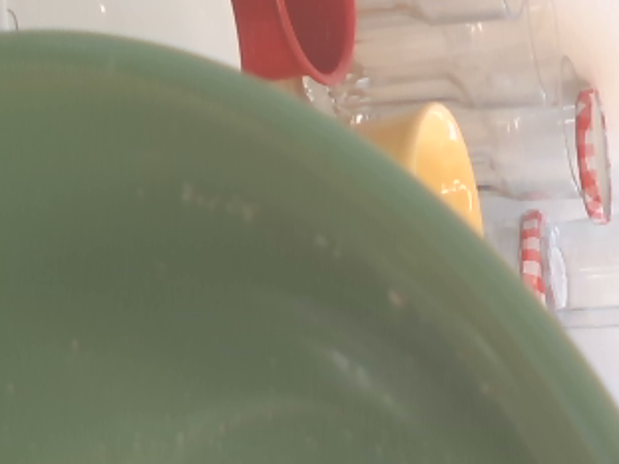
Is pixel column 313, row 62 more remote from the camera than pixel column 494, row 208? No
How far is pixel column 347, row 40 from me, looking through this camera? 50.4 centimeters
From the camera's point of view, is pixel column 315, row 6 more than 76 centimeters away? No
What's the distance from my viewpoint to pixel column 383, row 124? 49.6 centimeters
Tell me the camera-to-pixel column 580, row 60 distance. 67.0 centimeters
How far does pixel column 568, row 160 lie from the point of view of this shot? 66.6 centimeters
